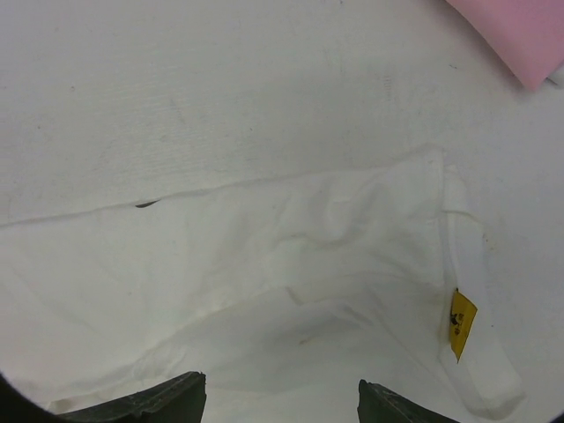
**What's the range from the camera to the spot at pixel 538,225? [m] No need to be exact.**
Roughly 0.24 m from the viewpoint.

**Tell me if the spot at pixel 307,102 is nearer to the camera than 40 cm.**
yep

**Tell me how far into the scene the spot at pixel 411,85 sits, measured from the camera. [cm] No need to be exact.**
I'd estimate 25 cm.

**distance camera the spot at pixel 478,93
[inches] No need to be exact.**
10 in.

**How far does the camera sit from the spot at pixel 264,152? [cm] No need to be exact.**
The camera is 25 cm from the spot at pixel 264,152.

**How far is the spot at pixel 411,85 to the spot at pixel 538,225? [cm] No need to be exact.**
About 13 cm, straight-line.

